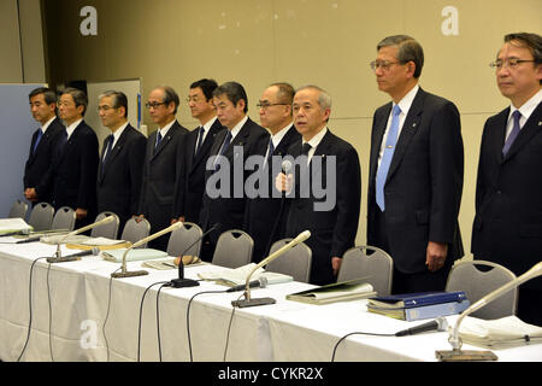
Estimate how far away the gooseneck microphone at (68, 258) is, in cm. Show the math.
Edges: (47, 261), (114, 216)
Actual size parallel to the image plane: about 45.4 cm
Apparent size = sqrt((114 - 47)^2 + (261 - 216)^2) = 81 px
Focal length: about 720 px
Distance from the camera = focal length * actual size / apparent size = 720 * 45.4 / 81 = 403.6 cm
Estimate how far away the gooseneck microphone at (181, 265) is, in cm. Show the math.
Edges: (212, 225), (191, 287)
Actual size parallel to the image plane: about 30.1 cm
Apparent size = sqrt((212 - 191)^2 + (287 - 225)^2) = 65 px
Distance from the camera = focal length * actual size / apparent size = 720 * 30.1 / 65 = 333.4 cm
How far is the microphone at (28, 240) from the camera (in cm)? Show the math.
Edges: (15, 242), (40, 238)
Actual size parallel to the image plane: about 17.3 cm
Apparent size = sqrt((40 - 15)^2 + (242 - 238)^2) = 25 px
Distance from the camera = focal length * actual size / apparent size = 720 * 17.3 / 25 = 498.2 cm
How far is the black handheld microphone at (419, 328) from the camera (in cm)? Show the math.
Edges: (395, 333), (447, 325)
Actual size parallel to the image plane: about 17.6 cm
Apparent size = sqrt((447 - 395)^2 + (333 - 325)^2) = 53 px
Distance from the camera = focal length * actual size / apparent size = 720 * 17.6 / 53 = 239.1 cm
